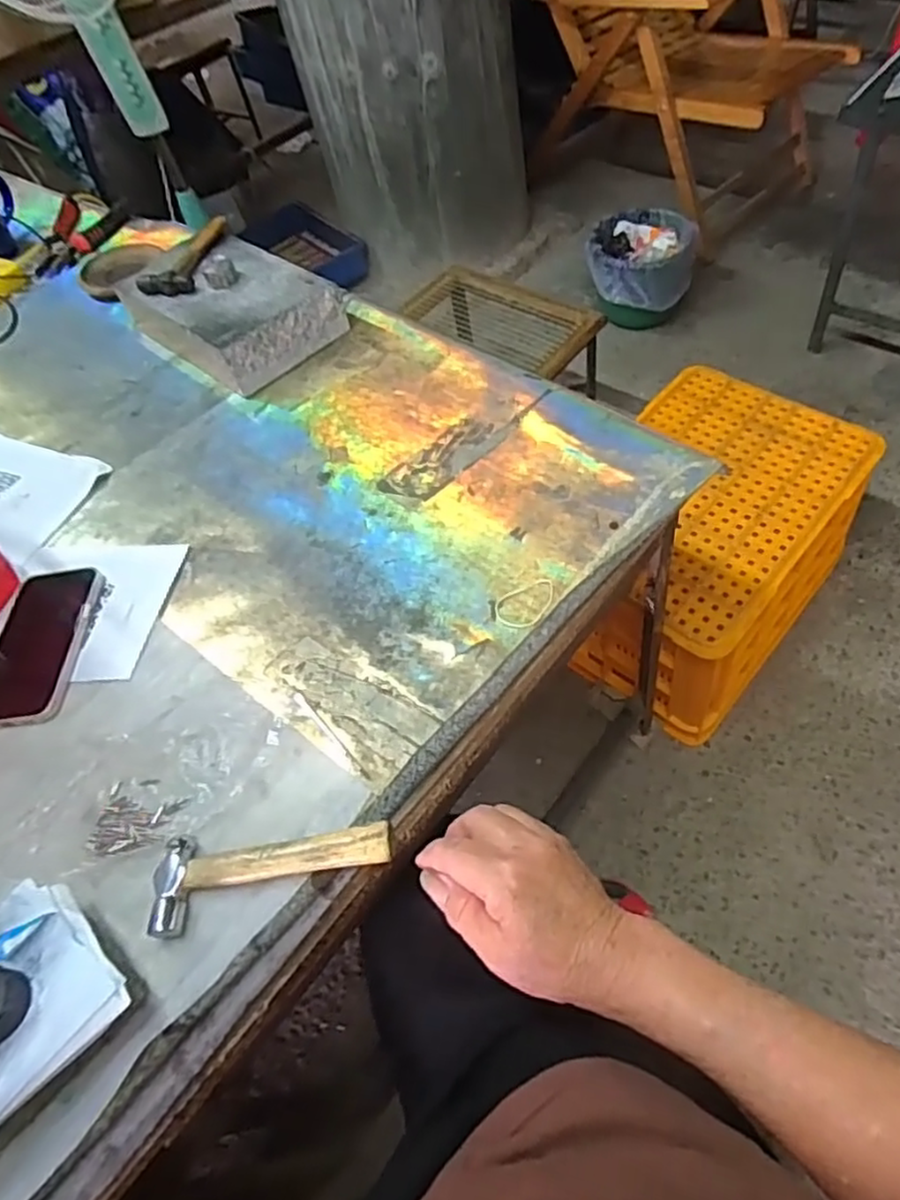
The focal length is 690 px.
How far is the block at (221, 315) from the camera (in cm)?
80.1
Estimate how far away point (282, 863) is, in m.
0.439
